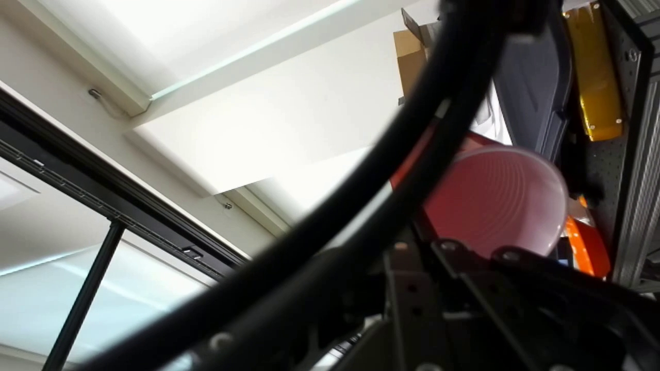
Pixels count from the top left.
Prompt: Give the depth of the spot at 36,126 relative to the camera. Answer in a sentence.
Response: That's 1.73 m.

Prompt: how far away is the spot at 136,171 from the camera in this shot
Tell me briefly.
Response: About 2.02 m.

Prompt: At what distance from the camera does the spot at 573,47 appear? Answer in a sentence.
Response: That's 0.47 m.

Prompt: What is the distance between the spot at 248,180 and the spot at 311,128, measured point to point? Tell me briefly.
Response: Close to 0.57 m.

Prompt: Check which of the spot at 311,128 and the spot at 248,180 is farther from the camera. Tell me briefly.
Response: The spot at 248,180.

